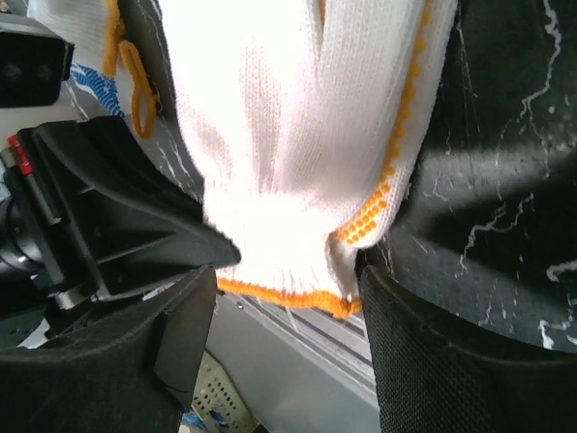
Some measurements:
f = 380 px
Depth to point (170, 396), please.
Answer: Depth: 94 millimeters.
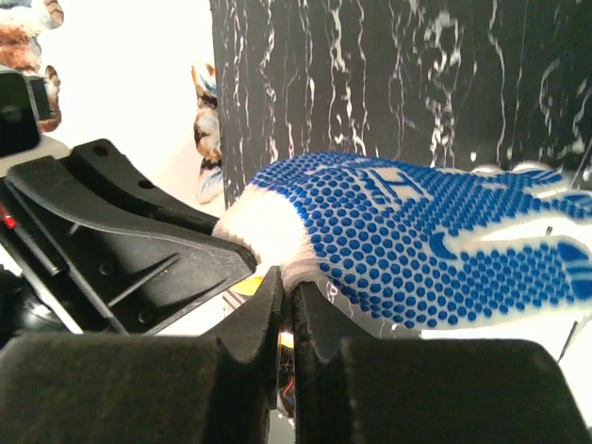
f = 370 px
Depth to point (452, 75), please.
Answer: Depth: 272 millimeters.
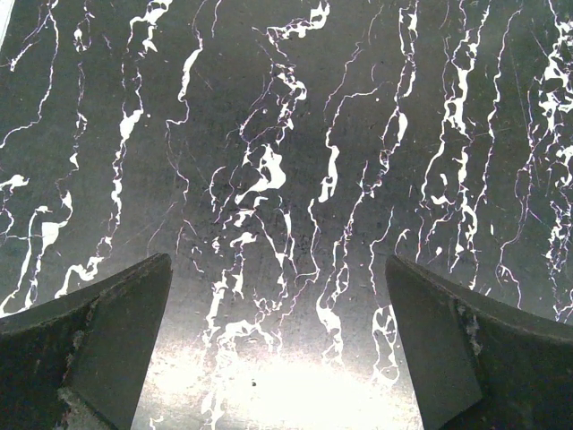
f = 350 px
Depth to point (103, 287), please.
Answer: Depth: 103 millimeters.
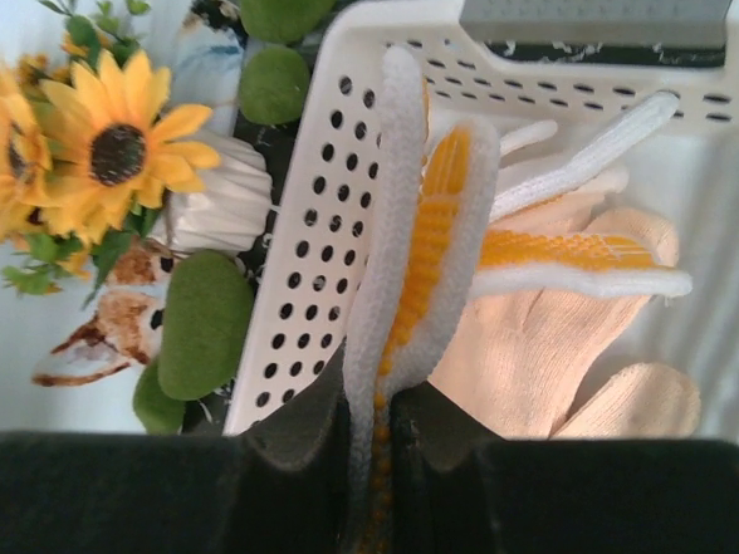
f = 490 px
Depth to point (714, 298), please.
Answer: Depth: 182 millimeters.
